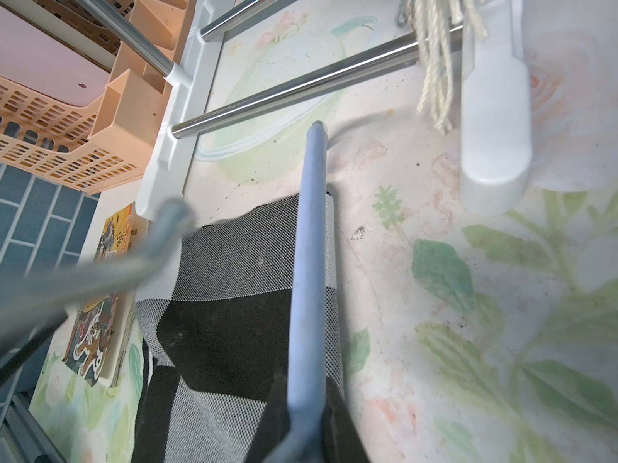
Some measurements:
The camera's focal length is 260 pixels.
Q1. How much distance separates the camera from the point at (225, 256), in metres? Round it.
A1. 0.26 m

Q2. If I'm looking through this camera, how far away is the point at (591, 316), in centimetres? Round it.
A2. 14 cm

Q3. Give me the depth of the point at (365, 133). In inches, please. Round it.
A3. 10 in

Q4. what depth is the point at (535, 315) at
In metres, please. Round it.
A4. 0.15 m

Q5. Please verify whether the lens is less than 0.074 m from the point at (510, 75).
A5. No

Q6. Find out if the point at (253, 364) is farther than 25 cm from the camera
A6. No

